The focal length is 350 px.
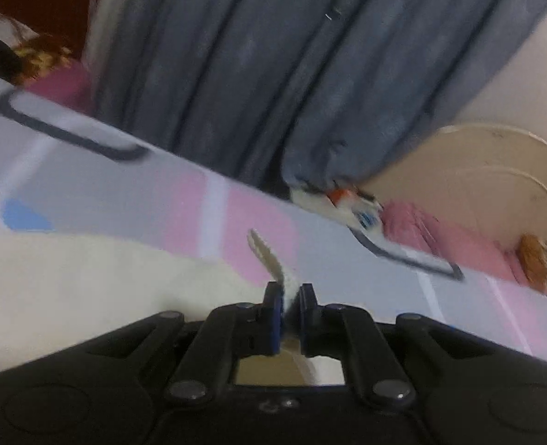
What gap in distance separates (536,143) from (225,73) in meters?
1.450

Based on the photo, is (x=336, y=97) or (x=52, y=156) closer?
(x=52, y=156)

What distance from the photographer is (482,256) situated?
1456 millimetres

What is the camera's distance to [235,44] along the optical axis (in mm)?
1046

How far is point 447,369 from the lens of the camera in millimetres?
64

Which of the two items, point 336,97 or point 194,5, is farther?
point 336,97

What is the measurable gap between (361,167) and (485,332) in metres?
0.897

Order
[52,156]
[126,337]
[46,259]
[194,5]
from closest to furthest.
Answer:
[126,337], [46,259], [52,156], [194,5]

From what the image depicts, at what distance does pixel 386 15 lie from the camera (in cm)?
96.7

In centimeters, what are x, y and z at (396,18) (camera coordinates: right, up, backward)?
(41.2, 68.7, -96.6)

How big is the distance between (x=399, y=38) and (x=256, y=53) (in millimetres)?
497

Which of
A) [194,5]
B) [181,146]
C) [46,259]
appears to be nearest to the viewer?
[46,259]

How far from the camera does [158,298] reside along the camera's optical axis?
25.9 cm

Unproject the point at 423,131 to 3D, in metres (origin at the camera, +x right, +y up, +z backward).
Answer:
(0.552, 0.334, -1.164)

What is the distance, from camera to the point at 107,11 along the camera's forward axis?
96.4 centimetres

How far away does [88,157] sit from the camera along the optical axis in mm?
334

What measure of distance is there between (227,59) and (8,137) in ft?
3.020

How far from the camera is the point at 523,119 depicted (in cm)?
122.5

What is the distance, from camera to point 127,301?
0.796ft

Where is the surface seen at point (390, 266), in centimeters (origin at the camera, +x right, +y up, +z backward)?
(16.0, -6.1, -45.3)

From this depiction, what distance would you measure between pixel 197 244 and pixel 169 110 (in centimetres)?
98.0

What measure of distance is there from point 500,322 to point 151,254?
1.735 ft

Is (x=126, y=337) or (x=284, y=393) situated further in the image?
(x=126, y=337)
